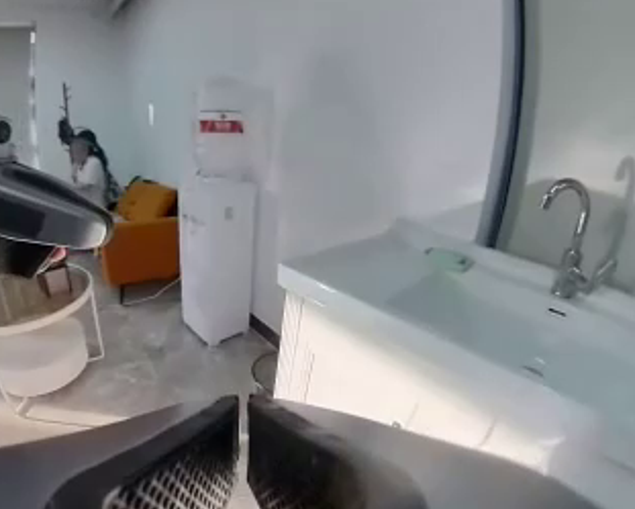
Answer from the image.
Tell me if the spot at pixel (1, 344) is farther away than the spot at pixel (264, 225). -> No
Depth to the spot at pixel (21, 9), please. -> 180.0 centimeters
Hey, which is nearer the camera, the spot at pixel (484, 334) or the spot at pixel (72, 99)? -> The spot at pixel (484, 334)
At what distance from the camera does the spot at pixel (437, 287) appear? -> 71.0 centimeters
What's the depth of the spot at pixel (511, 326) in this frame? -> 61.8 centimeters
